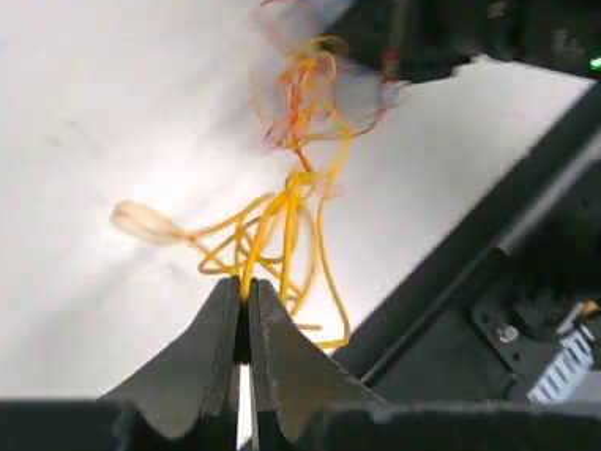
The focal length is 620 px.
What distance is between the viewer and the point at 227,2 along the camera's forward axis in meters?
0.436

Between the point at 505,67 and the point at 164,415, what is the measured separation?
0.515 metres

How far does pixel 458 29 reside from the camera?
342mm

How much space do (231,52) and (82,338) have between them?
218 mm

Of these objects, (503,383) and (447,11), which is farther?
(503,383)

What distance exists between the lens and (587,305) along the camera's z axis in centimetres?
51.5

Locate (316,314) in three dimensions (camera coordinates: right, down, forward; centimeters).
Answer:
(1.0, 6.3, 44.2)

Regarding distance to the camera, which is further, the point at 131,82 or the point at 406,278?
the point at 406,278

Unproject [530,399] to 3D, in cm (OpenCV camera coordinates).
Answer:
(17.9, 13.6, 49.9)

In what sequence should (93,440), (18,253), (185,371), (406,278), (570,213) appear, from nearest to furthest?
1. (93,440)
2. (185,371)
3. (18,253)
4. (406,278)
5. (570,213)

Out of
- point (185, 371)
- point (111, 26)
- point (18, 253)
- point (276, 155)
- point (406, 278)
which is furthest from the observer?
point (406, 278)

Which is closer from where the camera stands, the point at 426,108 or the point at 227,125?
the point at 227,125

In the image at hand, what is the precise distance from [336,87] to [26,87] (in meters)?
0.218

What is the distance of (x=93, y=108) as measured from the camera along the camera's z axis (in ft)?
1.292

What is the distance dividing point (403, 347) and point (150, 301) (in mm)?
190

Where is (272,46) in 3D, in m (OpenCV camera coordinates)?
(-0.021, -0.129, 0.446)

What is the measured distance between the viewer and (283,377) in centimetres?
8.6

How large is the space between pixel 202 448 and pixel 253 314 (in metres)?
0.074

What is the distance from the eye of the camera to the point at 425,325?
0.474 m

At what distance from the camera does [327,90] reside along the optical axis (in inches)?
18.11

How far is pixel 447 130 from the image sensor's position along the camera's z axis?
0.498 metres

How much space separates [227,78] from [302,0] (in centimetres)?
8.7

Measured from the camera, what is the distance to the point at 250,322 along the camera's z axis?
0.115 metres
